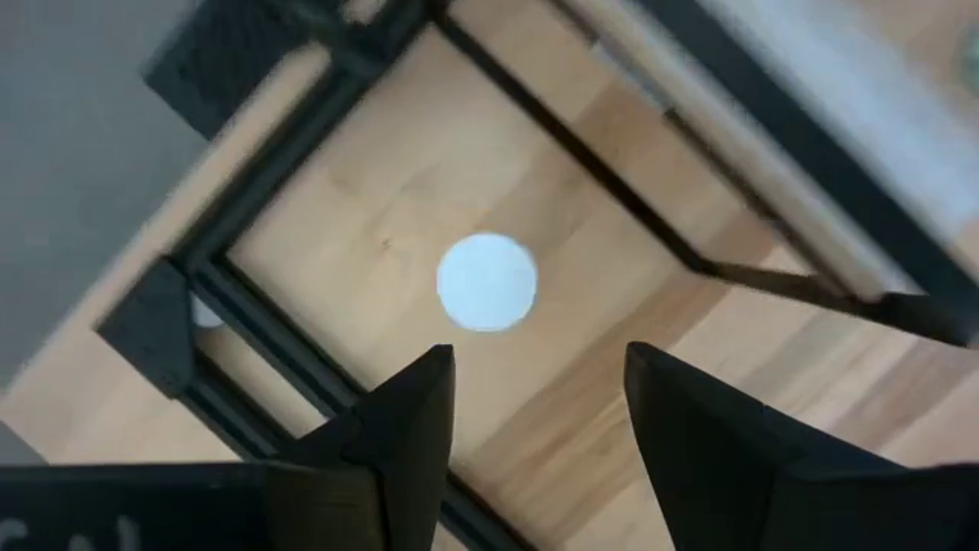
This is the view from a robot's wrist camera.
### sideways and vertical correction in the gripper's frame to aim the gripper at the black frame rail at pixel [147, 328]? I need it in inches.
8.0 in to the left, then 2.5 in down

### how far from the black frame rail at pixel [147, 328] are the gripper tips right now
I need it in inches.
About 10.2 in

